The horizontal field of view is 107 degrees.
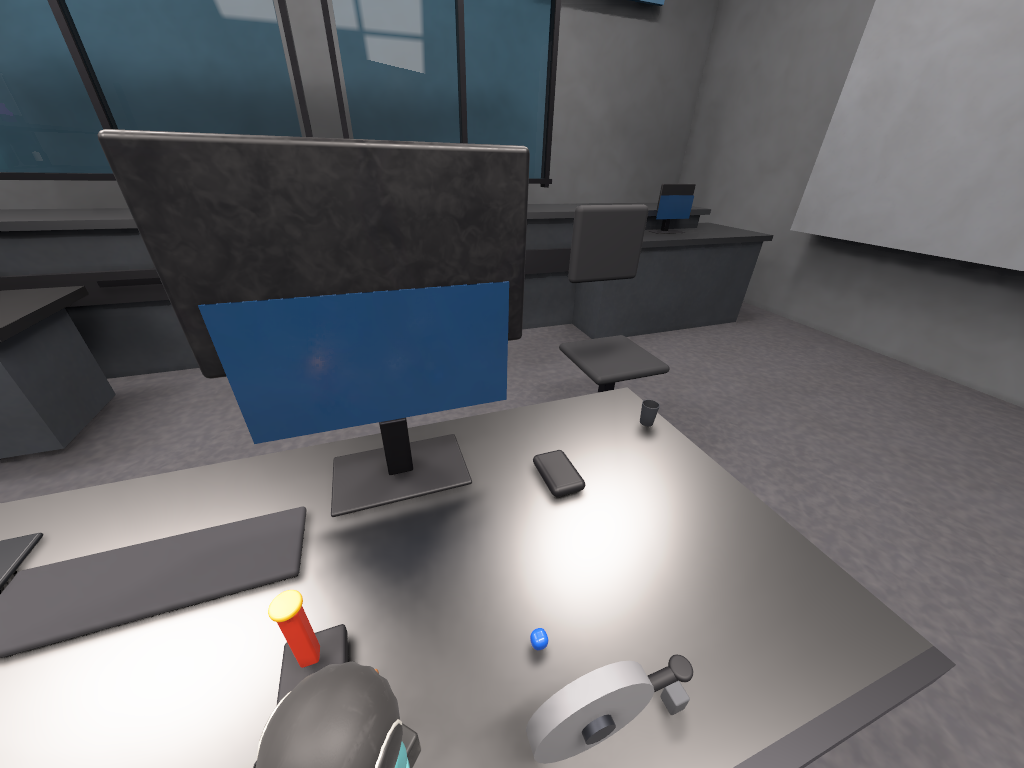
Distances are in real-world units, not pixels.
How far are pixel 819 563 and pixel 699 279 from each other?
330.0cm

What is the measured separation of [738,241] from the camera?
11.310ft

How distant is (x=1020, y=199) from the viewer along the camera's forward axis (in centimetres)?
236.3

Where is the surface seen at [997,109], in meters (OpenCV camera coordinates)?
(3.035, -1.716, 2.392)

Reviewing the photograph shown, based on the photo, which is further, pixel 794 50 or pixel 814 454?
pixel 794 50

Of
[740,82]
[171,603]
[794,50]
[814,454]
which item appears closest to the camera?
[171,603]

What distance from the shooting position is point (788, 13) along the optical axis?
3.700m

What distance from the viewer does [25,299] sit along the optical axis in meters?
1.990

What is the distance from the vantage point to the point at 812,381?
295.8 cm

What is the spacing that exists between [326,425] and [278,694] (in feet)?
1.460

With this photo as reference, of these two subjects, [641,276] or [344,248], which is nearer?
[344,248]

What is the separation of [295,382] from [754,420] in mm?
2663

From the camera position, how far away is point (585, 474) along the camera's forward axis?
0.977 m

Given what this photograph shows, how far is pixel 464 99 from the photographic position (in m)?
2.959

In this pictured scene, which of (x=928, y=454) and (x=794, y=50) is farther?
(x=794, y=50)

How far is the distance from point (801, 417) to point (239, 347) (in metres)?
3.044

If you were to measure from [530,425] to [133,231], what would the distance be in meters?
2.925

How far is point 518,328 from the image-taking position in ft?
2.815

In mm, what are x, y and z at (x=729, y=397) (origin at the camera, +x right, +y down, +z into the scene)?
(1549, 96, 2724)

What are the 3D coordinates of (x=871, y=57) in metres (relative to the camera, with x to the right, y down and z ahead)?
(2.738, -2.487, 2.914)

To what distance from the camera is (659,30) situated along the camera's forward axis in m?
4.278

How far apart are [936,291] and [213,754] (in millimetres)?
4688

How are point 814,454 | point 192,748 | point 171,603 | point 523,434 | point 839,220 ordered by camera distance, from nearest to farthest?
point 192,748 < point 171,603 < point 523,434 < point 814,454 < point 839,220
